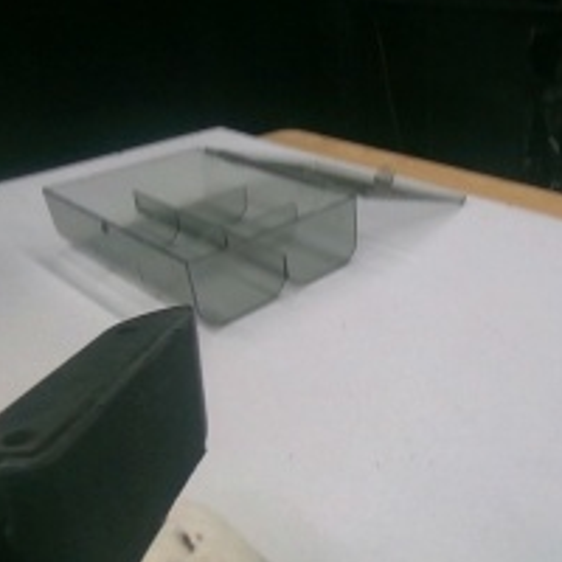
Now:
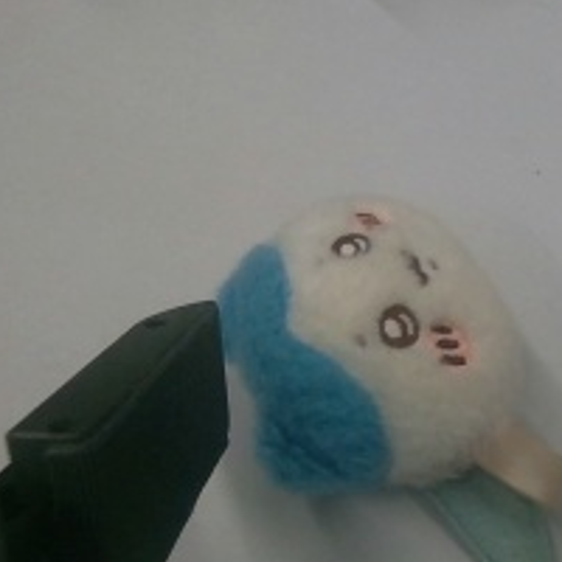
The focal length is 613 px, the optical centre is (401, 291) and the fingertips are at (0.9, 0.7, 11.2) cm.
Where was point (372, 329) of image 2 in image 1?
out of view
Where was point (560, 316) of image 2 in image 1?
[308, 553]
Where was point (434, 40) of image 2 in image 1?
[214, 374]
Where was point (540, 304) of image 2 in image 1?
[293, 548]
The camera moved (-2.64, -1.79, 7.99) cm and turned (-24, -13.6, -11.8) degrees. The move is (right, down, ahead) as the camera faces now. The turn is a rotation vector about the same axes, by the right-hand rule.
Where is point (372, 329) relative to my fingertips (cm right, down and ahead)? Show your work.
Same point in image 1: out of view, so can't triangulate
Estimated depth ≈ 10.8 cm
Right of the camera = (x - centre x) × depth / focal length = (372 - 401) × 10.8 / 613 = -0.5 cm
Down from the camera = (y - centre y) × depth / focal length = (329 - 291) × 10.8 / 613 = 0.7 cm
From the fingertips = (right, down, depth) - fingertips = (-0.5, 0.7, 10.8) - (0.9, 0.7, 11.2) = (-1.4, 0.0, -0.4) cm
Is that point where the fingertips would close? yes
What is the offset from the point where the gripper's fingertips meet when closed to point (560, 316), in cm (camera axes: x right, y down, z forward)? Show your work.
Same point in image 1: (308, 553)
Lens distortion: small
Without the rotation = (308, 553) rotated by (24, 13.6, 11.8) degrees = (435, 273)
Disparity in x = 435 - 560 = -125 px
Pixels from centre = 435 - 401 = 34 px
Depth = (focal length × move right - pixels from centre × move ahead) / disparity = (613 × (-2.64) - 34 × 7.99) / (-125) = (-1618.32 - 271.66) / (-125) = -1889.98 / (-125) = 15.1 cm
Right of the camera = (x - centre x) × depth / focal length = (560 - 401) × 15.1 / 613 = 3.9 cm
Down from the camera = (y - centre y) × depth / focal length = (316 - 291) × 15.1 / 613 = 0.6 cm
From the fingertips = (right, down, depth) - fingertips = (3.9, 0.6, 15.1) - (0.9, 0.7, 11.2) = (3.0, -0.1, 3.9) cm
Is that point where the fingertips would close? no
